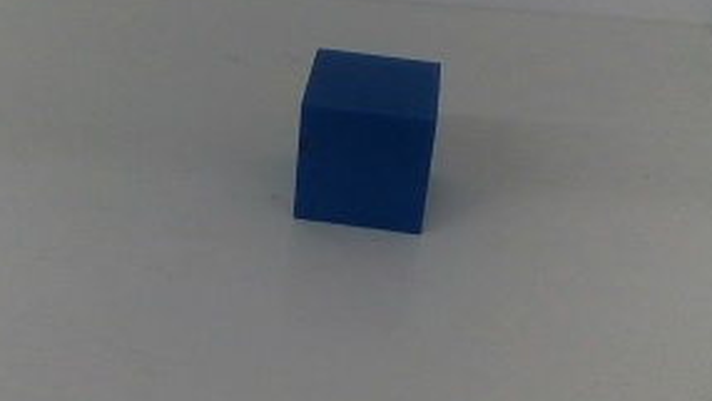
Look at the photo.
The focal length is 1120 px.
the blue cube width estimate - 49 mm
